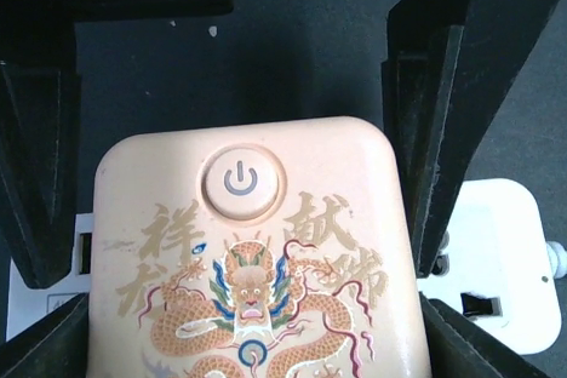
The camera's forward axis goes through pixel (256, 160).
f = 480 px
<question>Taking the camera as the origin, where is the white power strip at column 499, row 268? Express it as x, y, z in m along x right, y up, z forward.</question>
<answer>0.069, -0.031, 0.134</answer>
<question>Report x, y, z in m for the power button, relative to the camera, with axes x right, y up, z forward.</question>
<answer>-0.003, -0.004, 0.085</answer>
